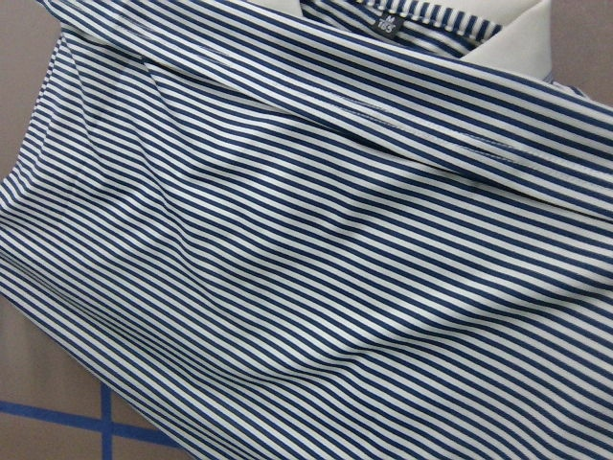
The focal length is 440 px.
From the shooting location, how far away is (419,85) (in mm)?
254

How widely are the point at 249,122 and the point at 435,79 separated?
0.384ft

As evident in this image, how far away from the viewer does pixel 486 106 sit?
9.57 inches

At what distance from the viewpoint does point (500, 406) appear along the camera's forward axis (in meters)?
0.246

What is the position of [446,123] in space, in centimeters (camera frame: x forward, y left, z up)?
(24.9, -7.8, 5.9)

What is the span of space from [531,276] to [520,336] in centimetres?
3.4

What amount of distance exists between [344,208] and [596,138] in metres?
0.136

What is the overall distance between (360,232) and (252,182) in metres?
0.077

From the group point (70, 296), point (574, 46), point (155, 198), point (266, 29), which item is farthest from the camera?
point (70, 296)

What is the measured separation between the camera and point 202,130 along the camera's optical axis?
0.973 ft

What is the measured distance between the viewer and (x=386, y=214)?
263 millimetres

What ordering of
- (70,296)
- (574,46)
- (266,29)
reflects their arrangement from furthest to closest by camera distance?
1. (70,296)
2. (266,29)
3. (574,46)

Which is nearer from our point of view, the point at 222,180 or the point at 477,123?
the point at 477,123

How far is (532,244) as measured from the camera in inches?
9.39

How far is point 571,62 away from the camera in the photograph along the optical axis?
23.2cm

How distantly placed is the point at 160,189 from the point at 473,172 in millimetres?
205

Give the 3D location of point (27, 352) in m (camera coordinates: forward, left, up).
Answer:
(0.366, 0.233, -0.103)

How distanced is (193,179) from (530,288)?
8.53 inches

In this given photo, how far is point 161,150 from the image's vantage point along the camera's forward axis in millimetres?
310

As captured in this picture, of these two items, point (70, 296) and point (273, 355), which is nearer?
point (273, 355)

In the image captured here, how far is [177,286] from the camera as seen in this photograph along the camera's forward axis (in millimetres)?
311

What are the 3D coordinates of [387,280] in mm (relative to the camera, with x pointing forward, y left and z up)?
(265, -48, -31)

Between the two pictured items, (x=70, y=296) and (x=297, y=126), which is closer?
(x=297, y=126)
